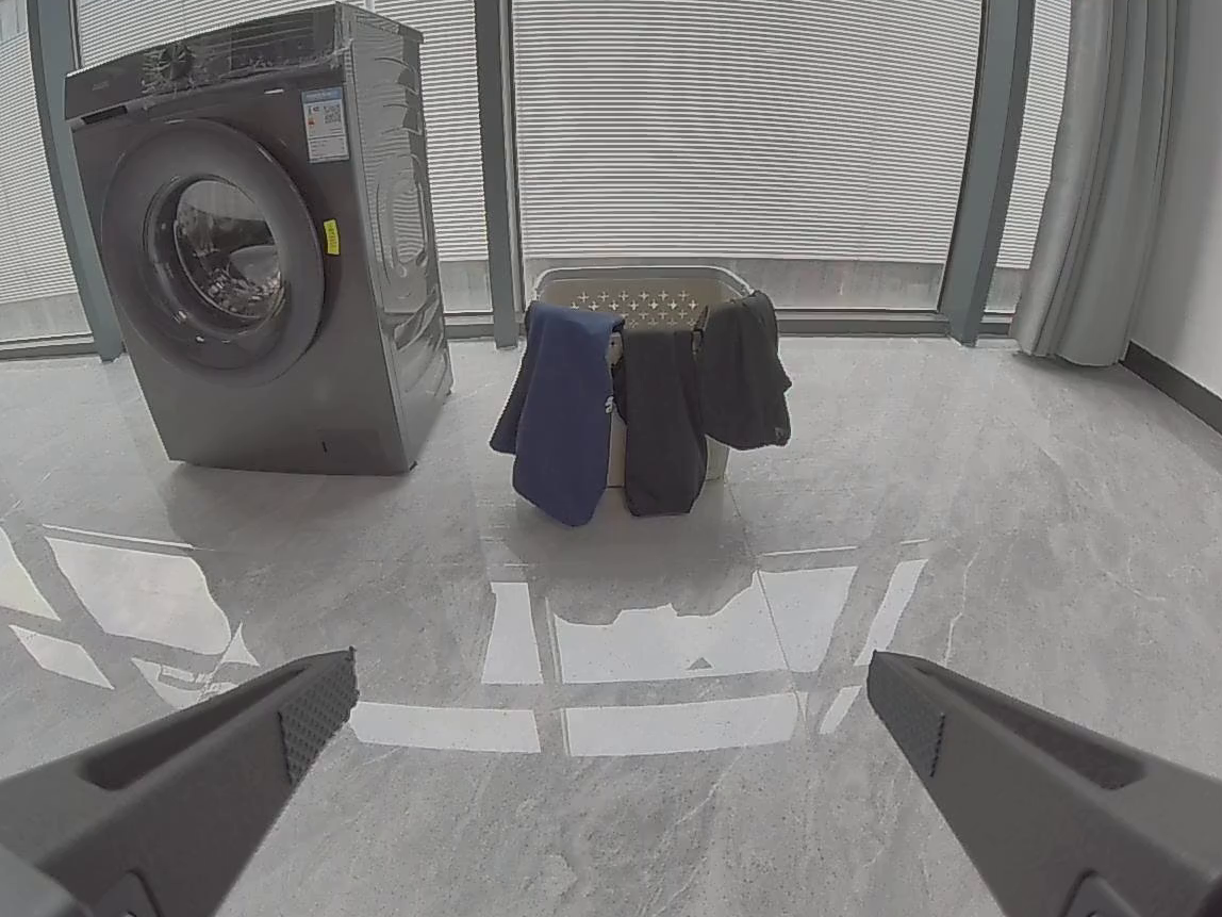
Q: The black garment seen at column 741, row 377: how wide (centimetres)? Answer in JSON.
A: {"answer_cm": 13.6}
